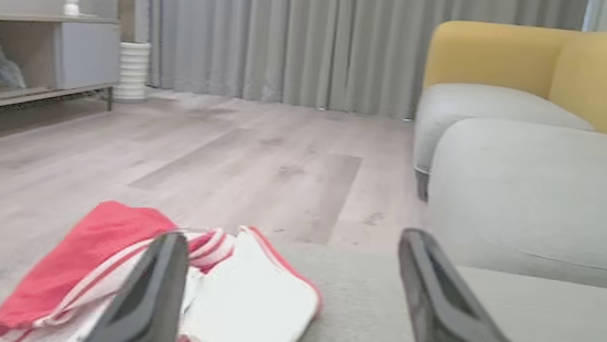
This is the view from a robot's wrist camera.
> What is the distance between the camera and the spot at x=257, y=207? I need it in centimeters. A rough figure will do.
174 centimeters
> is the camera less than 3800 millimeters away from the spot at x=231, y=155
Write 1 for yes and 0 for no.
1
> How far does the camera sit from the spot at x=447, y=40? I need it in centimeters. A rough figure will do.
293 centimeters
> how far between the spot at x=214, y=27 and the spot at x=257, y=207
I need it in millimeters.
2539 millimeters
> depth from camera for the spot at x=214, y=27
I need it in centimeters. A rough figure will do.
395 centimeters
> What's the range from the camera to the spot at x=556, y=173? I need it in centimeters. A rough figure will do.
97 centimeters
